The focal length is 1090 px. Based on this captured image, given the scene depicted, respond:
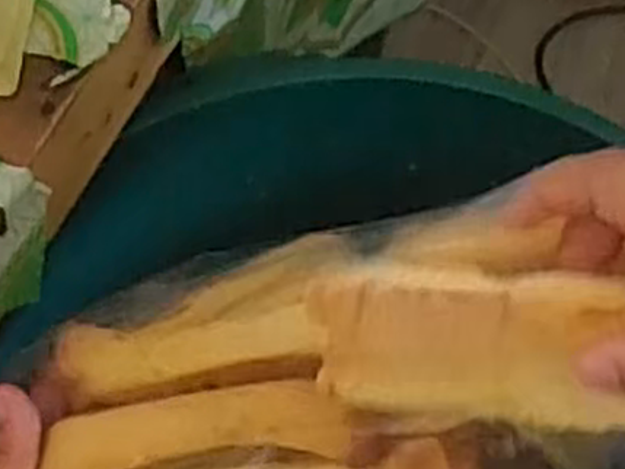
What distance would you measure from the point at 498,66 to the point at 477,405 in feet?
2.789

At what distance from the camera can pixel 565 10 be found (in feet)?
3.926

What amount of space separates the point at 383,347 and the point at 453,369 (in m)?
0.021

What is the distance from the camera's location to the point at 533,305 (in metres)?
0.315

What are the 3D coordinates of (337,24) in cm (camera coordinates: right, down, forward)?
(1.8, -15.1, 77.7)

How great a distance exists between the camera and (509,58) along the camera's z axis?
1146 millimetres

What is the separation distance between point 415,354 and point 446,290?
2.3 cm

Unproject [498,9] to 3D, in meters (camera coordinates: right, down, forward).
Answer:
(0.204, -0.246, 1.180)

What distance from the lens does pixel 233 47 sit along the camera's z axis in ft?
1.964

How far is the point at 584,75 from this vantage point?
3.740 ft

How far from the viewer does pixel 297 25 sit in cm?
72.2

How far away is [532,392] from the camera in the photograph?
1.056 feet

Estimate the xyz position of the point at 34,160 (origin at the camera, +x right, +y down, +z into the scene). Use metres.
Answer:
(-0.107, -0.028, 0.421)

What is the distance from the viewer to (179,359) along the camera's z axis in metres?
0.406

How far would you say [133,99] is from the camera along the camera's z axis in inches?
19.60
